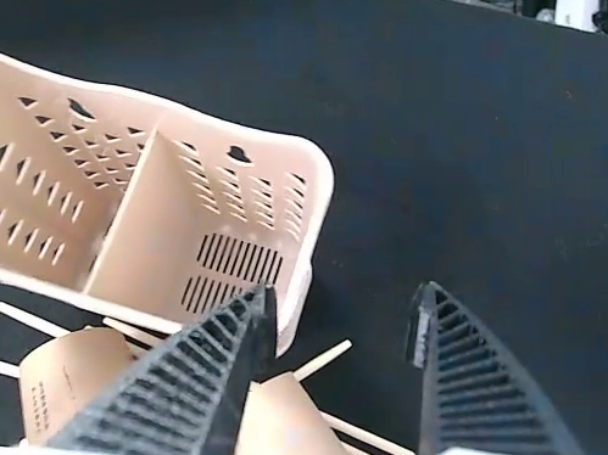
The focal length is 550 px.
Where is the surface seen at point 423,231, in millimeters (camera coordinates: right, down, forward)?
(74, 3, 341)

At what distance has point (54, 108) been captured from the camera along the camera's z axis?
235 mm

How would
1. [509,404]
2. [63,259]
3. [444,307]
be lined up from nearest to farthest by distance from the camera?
[509,404], [444,307], [63,259]

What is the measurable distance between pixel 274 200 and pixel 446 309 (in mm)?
167

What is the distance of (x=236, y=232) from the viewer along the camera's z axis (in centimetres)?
33.9

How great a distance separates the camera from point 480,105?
1.179 feet

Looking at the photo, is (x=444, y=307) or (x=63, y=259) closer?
(x=444, y=307)

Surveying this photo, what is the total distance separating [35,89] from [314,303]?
188 mm

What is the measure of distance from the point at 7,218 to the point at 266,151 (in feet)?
0.418

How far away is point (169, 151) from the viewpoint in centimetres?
25.2

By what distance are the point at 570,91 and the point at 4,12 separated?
0.388 meters

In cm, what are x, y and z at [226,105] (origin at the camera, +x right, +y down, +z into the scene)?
(-5.1, -8.1, 36.2)

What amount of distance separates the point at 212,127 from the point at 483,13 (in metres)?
0.251

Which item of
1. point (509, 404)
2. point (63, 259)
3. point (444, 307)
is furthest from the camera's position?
point (63, 259)

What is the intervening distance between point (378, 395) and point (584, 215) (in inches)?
6.64

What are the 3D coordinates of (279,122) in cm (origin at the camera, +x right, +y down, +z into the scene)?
(-1.6, -6.9, 35.9)

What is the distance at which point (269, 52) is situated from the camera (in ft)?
1.215

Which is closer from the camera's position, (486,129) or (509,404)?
(509,404)

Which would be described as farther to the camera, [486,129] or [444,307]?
[486,129]

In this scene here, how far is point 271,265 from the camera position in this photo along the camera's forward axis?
13.31 inches

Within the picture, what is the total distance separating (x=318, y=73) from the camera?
0.366m

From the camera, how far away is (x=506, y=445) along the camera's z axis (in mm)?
82

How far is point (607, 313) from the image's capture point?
0.329 metres
